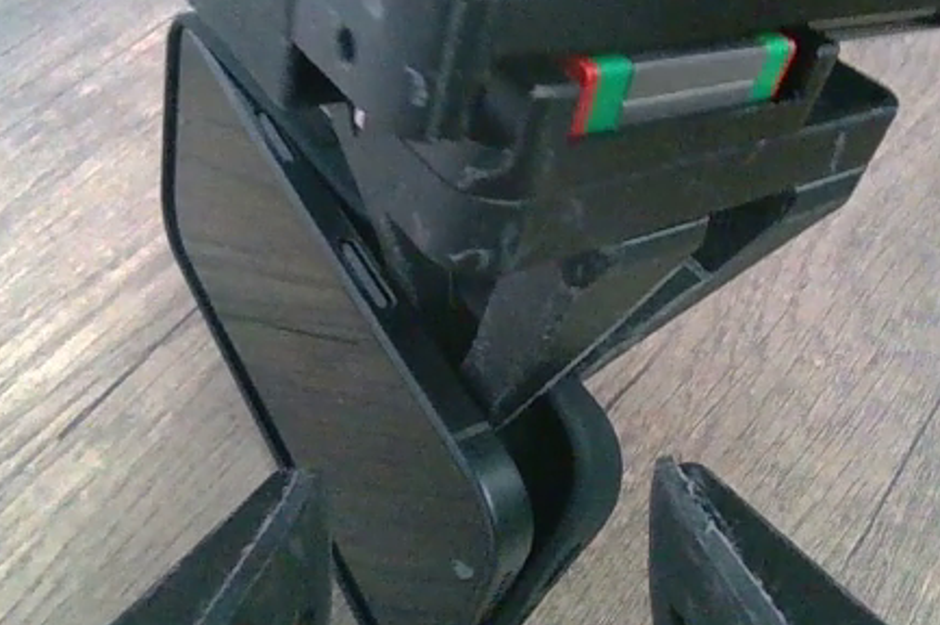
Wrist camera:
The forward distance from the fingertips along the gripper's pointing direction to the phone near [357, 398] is 5.4 cm.
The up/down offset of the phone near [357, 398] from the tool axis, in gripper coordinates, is 2.4 cm down.
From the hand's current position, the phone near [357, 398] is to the left.
